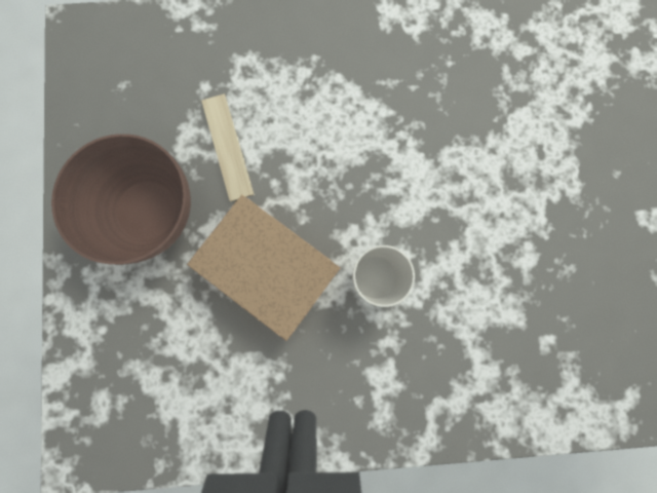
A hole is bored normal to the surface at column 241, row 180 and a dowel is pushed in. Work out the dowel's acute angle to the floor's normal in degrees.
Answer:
0 degrees
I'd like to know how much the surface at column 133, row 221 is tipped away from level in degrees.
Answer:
0 degrees
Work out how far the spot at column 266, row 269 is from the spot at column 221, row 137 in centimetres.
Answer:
16.0cm
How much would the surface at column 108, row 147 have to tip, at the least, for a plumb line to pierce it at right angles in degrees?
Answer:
80 degrees
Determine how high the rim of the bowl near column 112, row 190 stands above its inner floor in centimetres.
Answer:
5.4cm
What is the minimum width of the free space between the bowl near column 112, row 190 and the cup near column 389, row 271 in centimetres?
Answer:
16.4cm
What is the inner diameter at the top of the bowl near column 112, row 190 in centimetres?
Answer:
11.8cm
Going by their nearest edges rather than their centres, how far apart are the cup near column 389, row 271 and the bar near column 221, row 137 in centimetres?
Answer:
13.3cm
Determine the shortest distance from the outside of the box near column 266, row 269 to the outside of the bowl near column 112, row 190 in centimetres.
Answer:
2.2cm
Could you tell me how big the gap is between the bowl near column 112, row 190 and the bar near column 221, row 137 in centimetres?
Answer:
4.0cm
